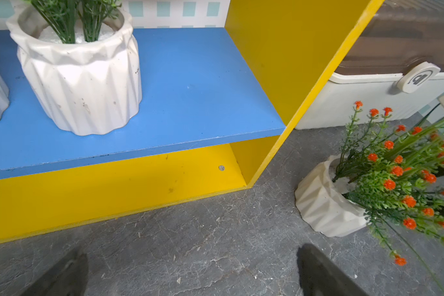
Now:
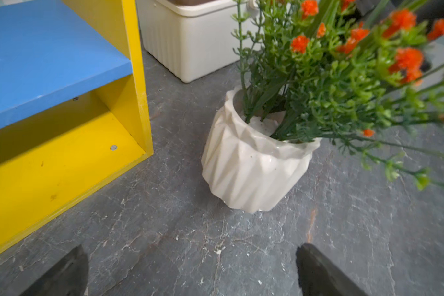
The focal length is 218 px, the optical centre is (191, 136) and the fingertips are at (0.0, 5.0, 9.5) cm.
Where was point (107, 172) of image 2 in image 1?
[213, 189]
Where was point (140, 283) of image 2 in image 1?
out of view
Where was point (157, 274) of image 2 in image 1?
out of view
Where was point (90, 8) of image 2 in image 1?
[264, 66]
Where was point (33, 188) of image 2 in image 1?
[158, 175]
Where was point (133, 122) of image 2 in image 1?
[248, 159]
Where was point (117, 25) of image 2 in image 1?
[290, 95]
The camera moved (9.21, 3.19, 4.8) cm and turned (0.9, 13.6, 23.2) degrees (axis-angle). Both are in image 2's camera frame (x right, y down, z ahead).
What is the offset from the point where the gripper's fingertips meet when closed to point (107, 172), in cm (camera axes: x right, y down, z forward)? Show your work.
Match in image 1: (213, 189)
Lens distortion: small
Corrected for the turn = (213, 189) rotated by (-0.9, -13.6, -23.2) degrees = (182, 190)
Disparity in x = 182 - 107 = 75 px
Pixels from centre = 182 - 191 = -9 px
Depth = (focal length * move right - pixels from centre * move ahead) / disparity = (218 * 9.21 - (-9) * 4.8) / 75 = (2007.78 - (-43.2)) / 75 = 2050.98 / 75 = 27.3 cm
Right of the camera: about -10.5 cm
Down from the camera: about 4.3 cm
Offset = (right, down, depth) - fingertips = (-10.5, 4.3, 27.3) - (0.0, 5.0, 9.5) = (-10.5, -0.7, 17.8) cm
Between the fingers? no
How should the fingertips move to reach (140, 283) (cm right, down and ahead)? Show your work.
Match in image 1: out of view, so can't triangulate
Estimated depth: about 21.5 cm
Right of the camera: about -5.0 cm
Down from the camera: about 13.6 cm
Offset = (right, down, depth) - fingertips = (-5.0, 13.6, 21.5) - (0.0, 5.0, 9.5) = (-5.0, 8.6, 12.0) cm
Between the fingers? no
